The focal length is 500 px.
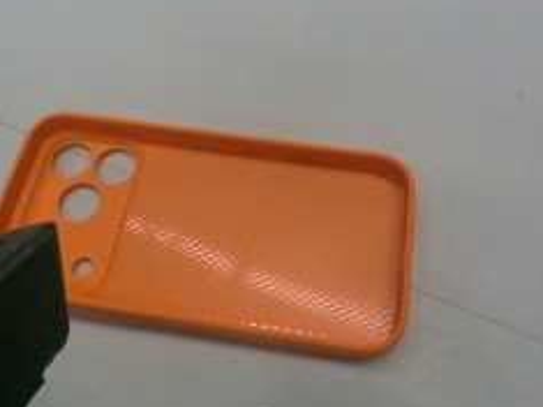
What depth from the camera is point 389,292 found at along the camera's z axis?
178 mm

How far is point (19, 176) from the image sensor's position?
0.658ft

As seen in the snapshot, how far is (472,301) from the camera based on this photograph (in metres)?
0.175

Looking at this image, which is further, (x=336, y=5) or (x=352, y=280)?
(x=336, y=5)

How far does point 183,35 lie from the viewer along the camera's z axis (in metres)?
0.235

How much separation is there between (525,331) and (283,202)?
0.096m

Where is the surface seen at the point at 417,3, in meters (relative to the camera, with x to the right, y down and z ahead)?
(0.068, -0.093, 0.236)

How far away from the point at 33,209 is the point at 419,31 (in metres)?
0.183

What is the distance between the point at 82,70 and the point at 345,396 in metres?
0.180

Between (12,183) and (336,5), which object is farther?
(336,5)

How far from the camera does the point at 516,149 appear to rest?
0.655 ft

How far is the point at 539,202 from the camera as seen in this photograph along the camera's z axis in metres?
0.190

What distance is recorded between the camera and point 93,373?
0.564ft

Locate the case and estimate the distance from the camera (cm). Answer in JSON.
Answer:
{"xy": [222, 230], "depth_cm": 19.1}

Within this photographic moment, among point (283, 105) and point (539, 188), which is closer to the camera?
point (539, 188)

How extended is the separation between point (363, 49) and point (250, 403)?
0.510 feet

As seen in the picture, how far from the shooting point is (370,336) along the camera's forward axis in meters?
0.171

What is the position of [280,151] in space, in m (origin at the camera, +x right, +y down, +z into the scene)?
(0.004, -0.021, 0.200)
